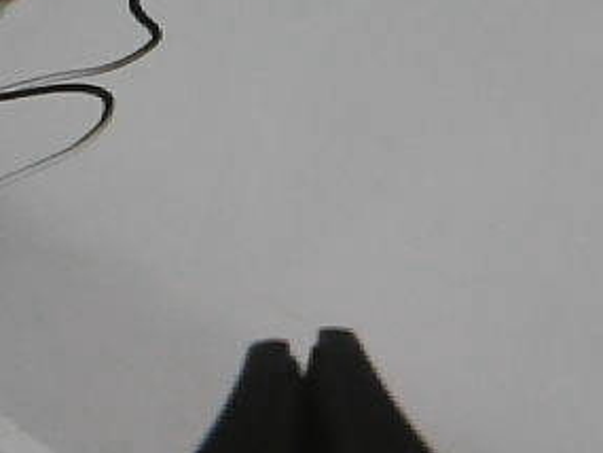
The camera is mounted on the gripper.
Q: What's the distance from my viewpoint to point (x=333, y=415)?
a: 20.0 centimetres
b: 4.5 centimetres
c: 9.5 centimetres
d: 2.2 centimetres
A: c
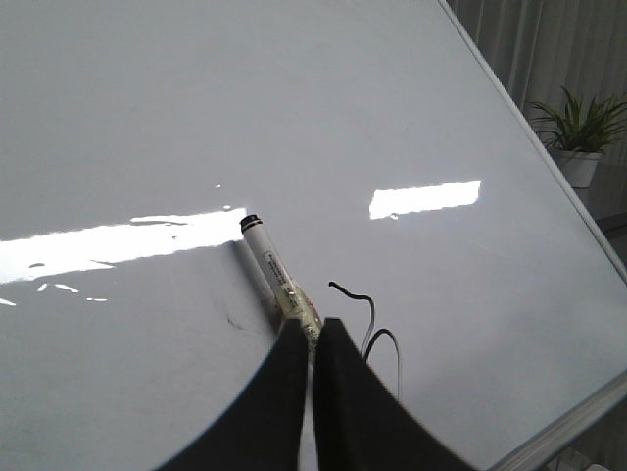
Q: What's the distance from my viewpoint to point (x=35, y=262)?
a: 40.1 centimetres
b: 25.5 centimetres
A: b
